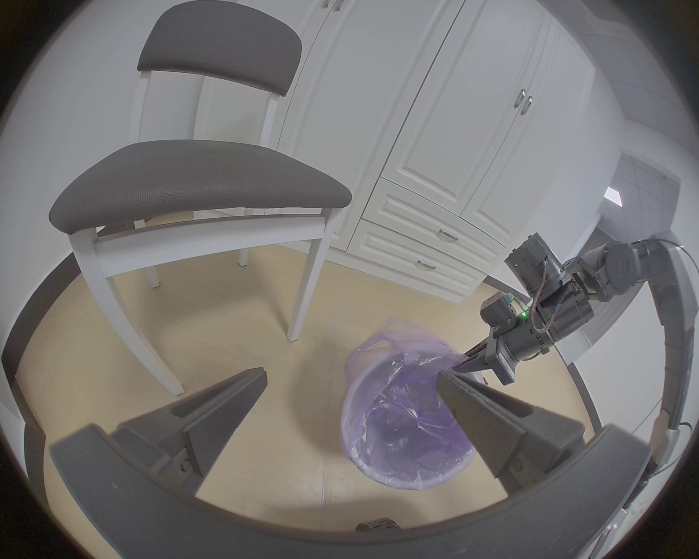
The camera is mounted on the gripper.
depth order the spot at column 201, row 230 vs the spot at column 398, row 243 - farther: spot at column 398, row 243
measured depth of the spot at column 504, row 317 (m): 0.203
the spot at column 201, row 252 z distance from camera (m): 0.183
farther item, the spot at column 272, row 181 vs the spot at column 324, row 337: spot at column 324, row 337
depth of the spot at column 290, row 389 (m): 0.422
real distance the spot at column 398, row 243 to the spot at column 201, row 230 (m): 0.779
